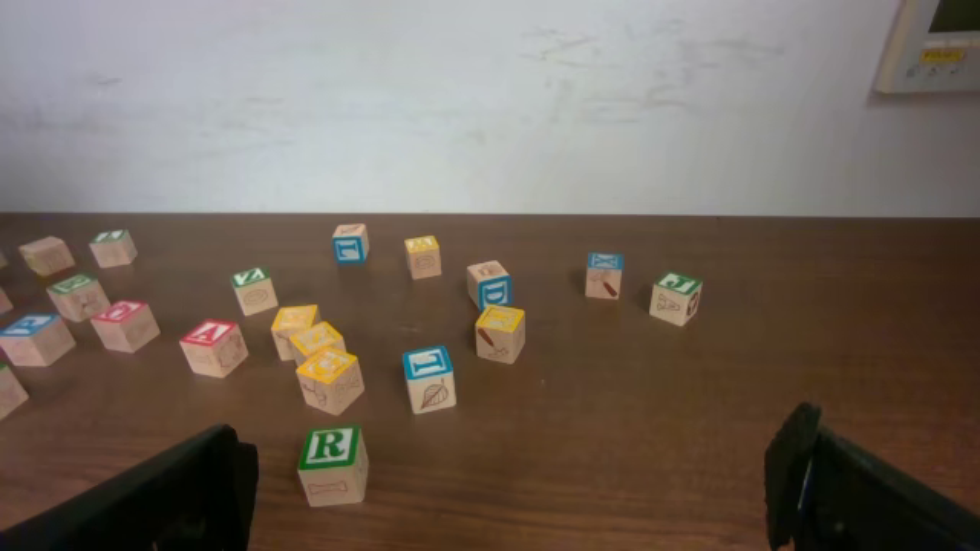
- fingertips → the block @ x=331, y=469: 0.203m
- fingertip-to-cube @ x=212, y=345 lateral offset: left: 0.205m
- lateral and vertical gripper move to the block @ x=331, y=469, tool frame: left: 0.084m, down: 0.135m
